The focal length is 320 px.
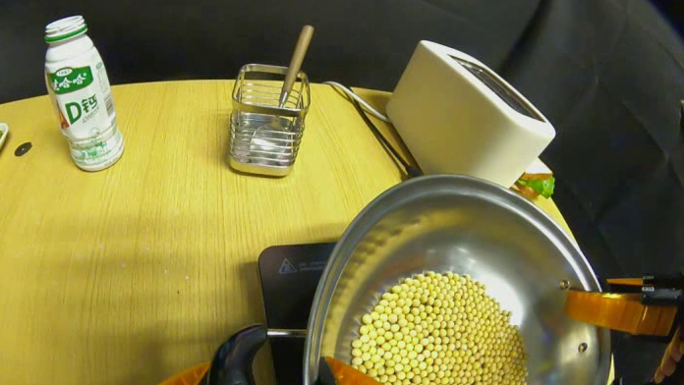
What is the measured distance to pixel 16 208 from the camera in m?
0.203

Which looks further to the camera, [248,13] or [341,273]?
[248,13]

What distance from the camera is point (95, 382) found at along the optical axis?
0.138 meters

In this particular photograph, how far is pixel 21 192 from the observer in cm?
21.7

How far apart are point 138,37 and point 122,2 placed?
0.286ft

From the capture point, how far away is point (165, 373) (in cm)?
16.9

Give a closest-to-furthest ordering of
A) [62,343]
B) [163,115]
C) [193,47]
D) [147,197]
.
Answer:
[62,343] < [147,197] < [163,115] < [193,47]

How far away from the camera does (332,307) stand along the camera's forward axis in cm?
17.0

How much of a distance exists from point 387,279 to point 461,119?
0.236 meters

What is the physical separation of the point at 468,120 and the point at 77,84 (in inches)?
15.91

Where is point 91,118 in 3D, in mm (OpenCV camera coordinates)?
(-238, -93, 231)

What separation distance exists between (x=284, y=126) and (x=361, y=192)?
12.7 centimetres

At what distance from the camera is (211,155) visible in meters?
0.345

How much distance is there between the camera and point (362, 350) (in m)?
0.188

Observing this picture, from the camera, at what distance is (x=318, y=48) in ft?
1.902

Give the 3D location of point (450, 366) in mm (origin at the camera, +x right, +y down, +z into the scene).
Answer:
(93, 144, 198)

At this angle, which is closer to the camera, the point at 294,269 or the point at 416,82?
the point at 294,269

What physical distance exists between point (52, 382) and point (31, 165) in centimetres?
30.1

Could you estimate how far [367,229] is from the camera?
18.4cm

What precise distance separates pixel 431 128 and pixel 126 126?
407 millimetres

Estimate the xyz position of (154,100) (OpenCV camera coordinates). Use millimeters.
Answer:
(-270, -168, 396)

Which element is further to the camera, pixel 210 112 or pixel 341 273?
pixel 210 112

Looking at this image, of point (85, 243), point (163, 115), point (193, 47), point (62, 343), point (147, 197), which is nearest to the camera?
point (62, 343)
